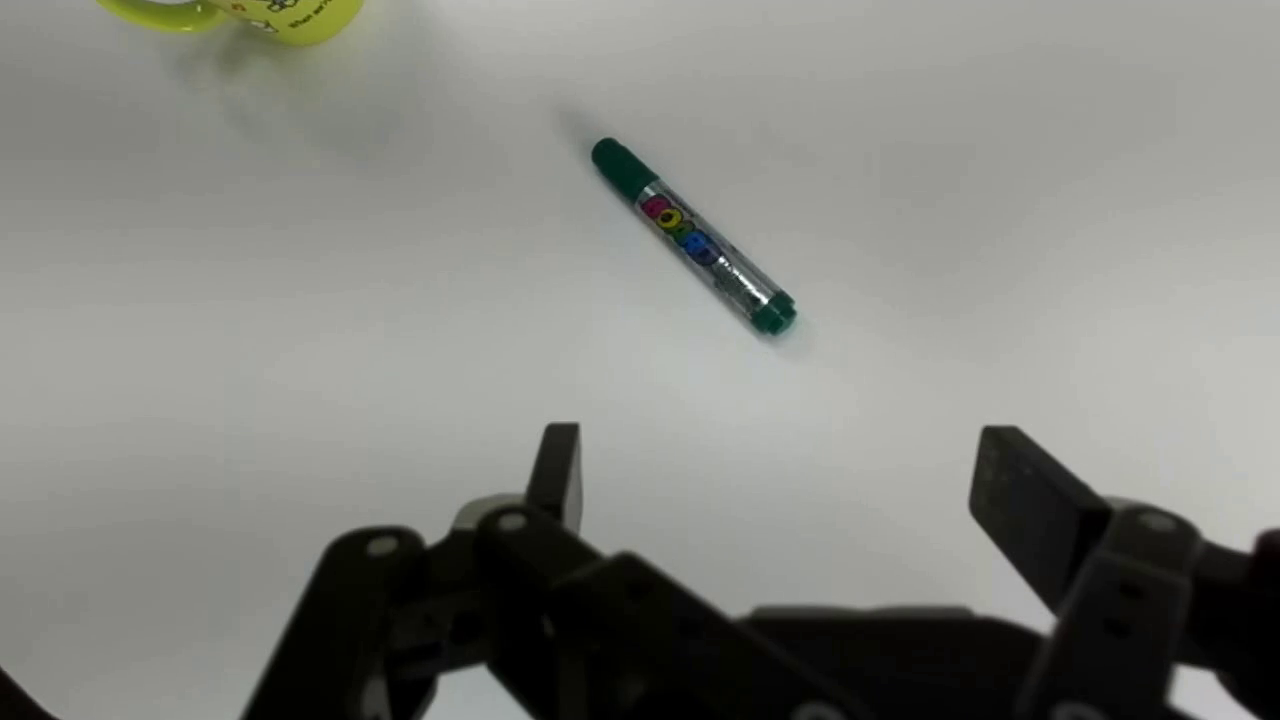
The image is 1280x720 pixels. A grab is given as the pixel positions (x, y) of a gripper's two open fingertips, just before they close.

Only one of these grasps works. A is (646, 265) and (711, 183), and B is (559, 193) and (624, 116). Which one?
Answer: A

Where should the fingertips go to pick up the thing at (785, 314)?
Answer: [[658, 267], [719, 202]]

